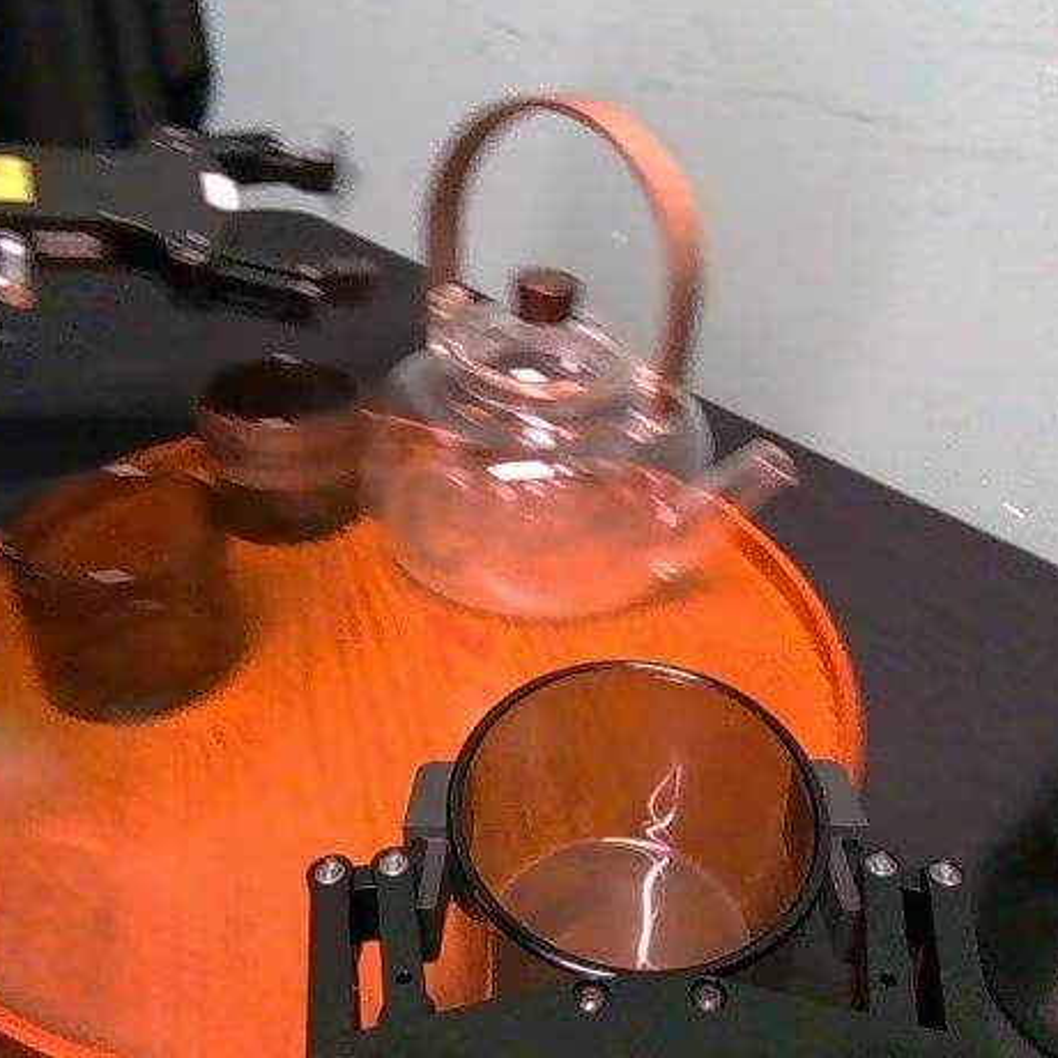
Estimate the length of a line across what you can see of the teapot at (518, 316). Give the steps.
Actual size ~ 18.7 cm
Edges: (453, 142), (626, 603)
Size in pixels = sqrt((626 - 453)**2 + (603 - 142)**2) = 492 px
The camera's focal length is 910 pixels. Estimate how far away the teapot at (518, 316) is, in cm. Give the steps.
Depth = focal length * actual size / size in pixels = 910 * 18.7 / 492 = 34.6 cm
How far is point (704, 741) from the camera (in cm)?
19.0
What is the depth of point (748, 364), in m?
0.553
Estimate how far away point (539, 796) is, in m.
0.193
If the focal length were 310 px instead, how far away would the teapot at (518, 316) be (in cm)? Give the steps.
Depth = focal length * actual size / size in pixels = 310 * 18.7 / 492 = 11.8 cm
